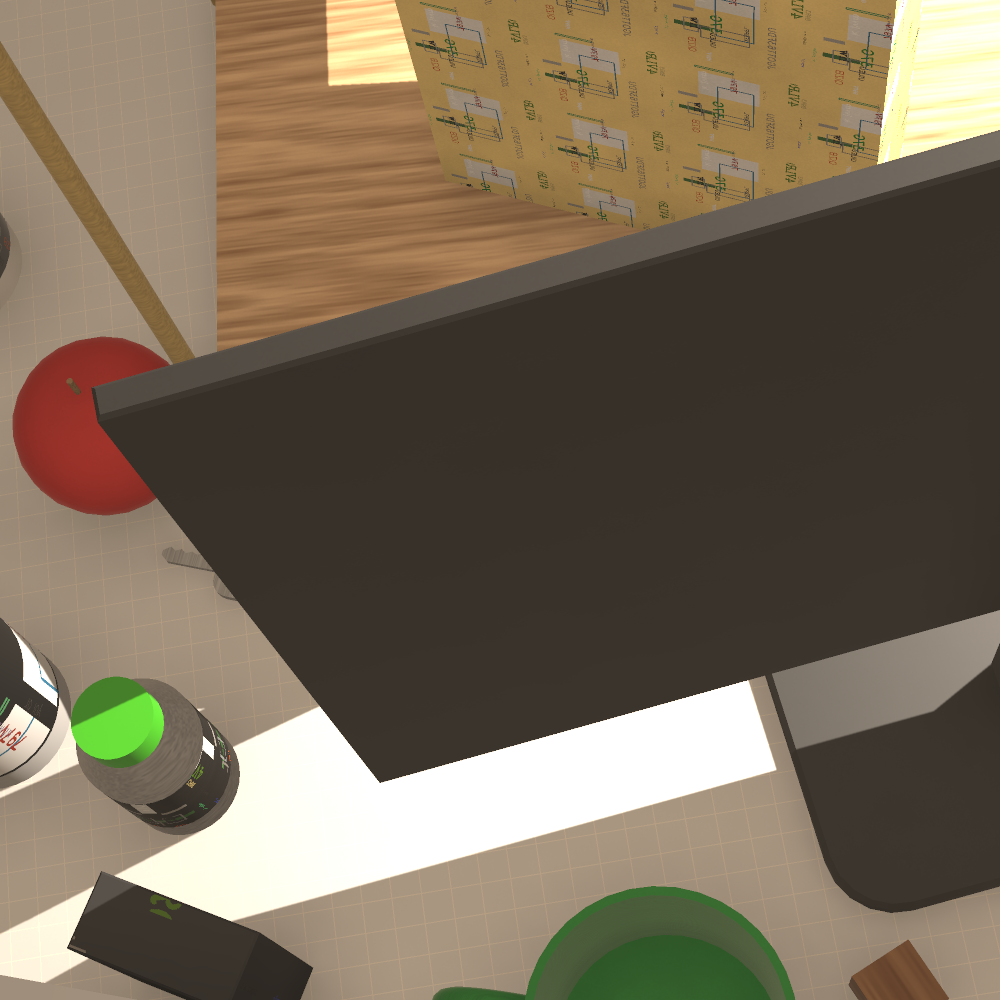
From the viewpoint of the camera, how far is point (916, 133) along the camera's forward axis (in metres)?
0.818

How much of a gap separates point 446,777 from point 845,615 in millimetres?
193

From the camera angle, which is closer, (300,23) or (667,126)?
(667,126)

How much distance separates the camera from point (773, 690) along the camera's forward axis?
29.06 inches

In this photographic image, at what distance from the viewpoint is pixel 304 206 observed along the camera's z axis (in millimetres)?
842

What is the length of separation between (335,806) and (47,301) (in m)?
0.267

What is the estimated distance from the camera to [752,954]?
0.663 meters

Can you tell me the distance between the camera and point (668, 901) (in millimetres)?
645

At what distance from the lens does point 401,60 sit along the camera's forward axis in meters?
0.863

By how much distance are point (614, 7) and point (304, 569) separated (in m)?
0.284

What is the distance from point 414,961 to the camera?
726 millimetres

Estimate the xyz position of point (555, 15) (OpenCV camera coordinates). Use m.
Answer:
(0.020, -0.174, 0.689)

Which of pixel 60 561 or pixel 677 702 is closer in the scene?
pixel 677 702

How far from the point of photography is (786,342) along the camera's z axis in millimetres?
429

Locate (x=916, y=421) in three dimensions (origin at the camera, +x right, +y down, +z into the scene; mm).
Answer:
(106, -20, 491)

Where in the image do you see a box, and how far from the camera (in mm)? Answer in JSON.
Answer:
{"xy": [183, 947], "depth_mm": 649}

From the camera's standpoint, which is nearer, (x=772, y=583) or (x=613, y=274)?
(x=613, y=274)

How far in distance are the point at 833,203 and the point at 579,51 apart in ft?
1.130
